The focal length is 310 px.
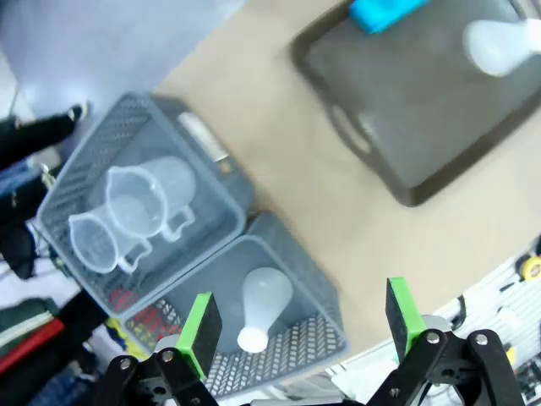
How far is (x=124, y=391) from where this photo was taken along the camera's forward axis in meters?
0.078

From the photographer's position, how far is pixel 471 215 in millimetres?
425

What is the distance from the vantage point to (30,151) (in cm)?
114.1

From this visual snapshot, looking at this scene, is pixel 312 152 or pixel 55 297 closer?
pixel 312 152

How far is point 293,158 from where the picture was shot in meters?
0.442

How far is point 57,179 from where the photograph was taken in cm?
36.8

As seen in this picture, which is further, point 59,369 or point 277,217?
point 59,369

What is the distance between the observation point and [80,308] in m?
1.257

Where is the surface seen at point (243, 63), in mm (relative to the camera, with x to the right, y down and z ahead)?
(-42, -206, 406)

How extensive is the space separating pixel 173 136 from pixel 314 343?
14.26 inches

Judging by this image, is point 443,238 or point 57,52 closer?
point 443,238

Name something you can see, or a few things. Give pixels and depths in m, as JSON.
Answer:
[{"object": "grey baskets", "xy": [93, 161], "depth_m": 0.413}]

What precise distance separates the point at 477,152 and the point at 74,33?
1.943 meters

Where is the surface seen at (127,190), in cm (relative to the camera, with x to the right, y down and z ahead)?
(-21.5, -2.5, 41.9)

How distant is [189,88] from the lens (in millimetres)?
430

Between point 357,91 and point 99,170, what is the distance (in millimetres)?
428

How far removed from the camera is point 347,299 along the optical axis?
1.658 feet

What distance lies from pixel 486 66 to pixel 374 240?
0.321m
